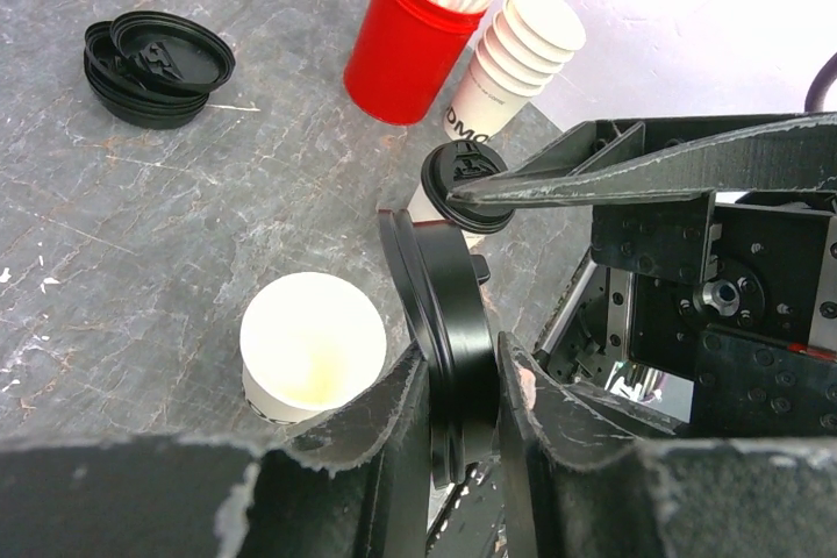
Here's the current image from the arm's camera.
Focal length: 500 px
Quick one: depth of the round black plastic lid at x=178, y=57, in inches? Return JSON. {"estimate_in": 17.1}
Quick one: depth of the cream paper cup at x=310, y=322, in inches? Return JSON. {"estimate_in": 12.3}
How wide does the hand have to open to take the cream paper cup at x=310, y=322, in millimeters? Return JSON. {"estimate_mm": 86}
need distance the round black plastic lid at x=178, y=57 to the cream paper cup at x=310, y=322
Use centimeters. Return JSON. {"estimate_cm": 29.8}
